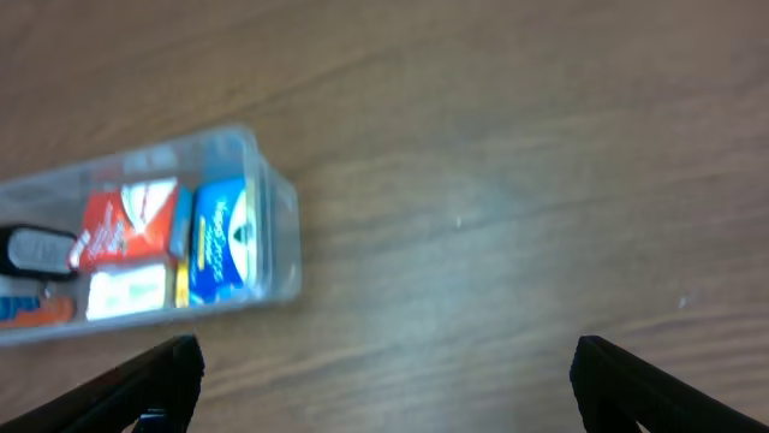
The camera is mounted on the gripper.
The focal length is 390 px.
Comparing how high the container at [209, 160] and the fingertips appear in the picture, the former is higher.
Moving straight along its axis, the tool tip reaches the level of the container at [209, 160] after 24 centimetres.
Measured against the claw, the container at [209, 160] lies left.
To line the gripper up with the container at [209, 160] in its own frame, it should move 14 centimetres left and 2 centimetres down.
